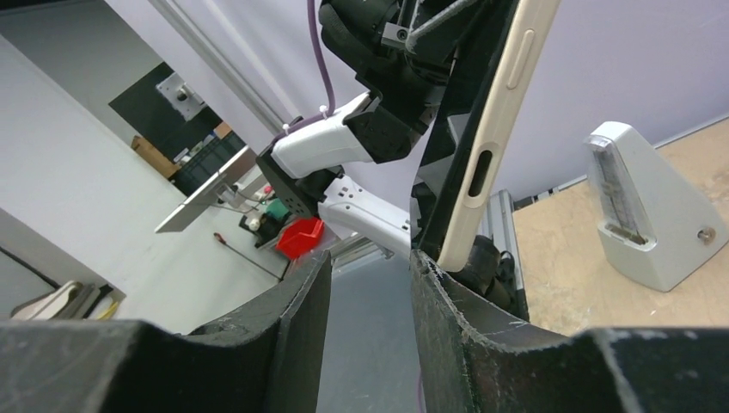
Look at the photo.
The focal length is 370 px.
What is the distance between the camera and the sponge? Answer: No sponge in view, so I can't say.
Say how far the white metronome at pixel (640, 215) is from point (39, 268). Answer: Around 2.89 m, point to point.
